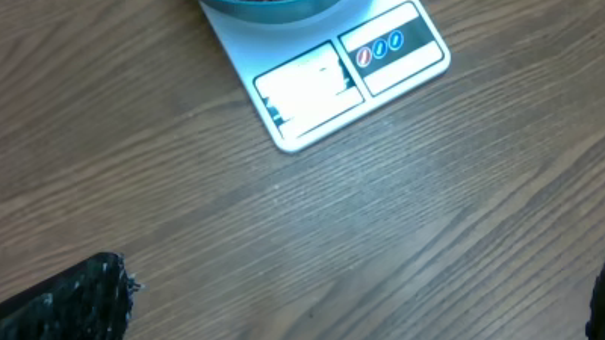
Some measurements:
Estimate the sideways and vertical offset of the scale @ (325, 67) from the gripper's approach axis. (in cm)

left: 3 cm, then down: 6 cm

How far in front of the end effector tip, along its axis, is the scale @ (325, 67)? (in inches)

11 in

